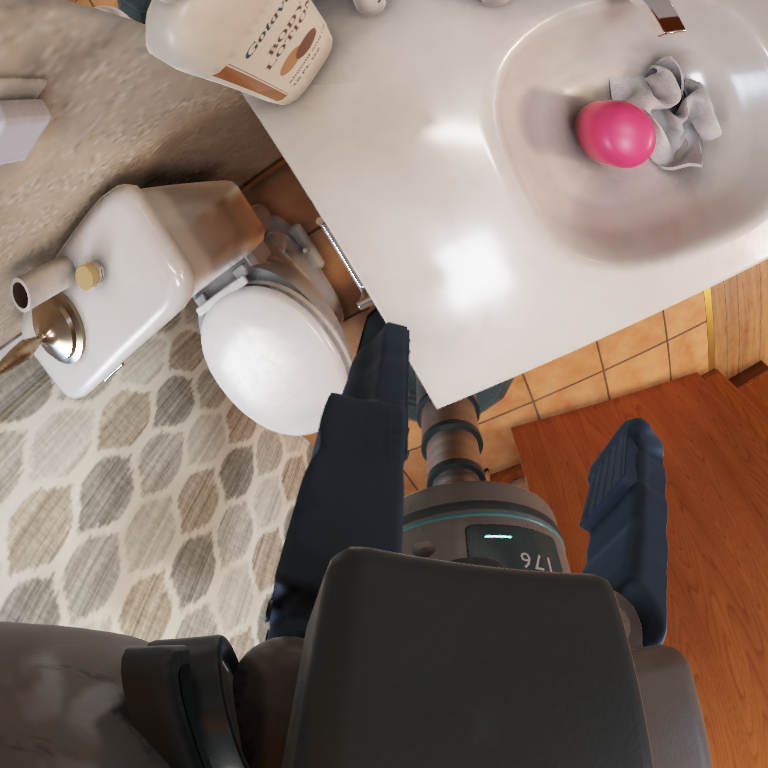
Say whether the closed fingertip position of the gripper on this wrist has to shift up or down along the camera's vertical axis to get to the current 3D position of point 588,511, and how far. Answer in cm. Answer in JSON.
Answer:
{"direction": "down", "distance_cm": 5.4}

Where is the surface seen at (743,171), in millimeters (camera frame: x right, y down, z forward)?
(509, -301, 310)

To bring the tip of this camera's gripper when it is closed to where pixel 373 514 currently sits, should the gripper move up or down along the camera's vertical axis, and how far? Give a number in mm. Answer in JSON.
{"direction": "down", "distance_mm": 32}

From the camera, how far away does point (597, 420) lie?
4.417 ft

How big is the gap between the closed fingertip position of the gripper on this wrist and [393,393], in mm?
49

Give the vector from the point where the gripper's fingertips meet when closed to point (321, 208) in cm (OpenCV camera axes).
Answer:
(-6.9, -16.7, 20.1)

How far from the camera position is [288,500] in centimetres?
131.2

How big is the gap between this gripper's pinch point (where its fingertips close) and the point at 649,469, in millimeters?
102

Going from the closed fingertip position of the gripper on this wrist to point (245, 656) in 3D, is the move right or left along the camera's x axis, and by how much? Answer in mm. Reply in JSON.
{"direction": "left", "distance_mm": 24}

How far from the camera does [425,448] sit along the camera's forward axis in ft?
2.82

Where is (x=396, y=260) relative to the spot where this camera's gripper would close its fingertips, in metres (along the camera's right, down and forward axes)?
(0.006, -0.118, 0.227)

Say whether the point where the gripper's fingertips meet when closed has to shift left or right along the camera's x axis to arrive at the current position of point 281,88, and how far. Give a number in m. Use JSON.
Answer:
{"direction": "left", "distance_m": 0.090}

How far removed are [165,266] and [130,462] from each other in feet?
2.02

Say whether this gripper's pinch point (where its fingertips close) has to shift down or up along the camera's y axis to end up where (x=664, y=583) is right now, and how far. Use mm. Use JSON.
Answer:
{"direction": "down", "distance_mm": 57}

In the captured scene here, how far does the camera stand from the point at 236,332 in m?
0.89

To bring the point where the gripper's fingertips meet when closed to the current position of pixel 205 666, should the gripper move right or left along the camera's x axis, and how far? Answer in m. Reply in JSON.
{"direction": "left", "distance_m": 0.025}

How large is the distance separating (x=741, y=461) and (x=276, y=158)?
178.1 centimetres

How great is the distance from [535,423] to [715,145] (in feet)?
4.12

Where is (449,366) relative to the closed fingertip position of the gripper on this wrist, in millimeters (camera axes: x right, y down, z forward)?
(69, -12, 288)

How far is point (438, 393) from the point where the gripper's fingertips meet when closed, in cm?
31.5
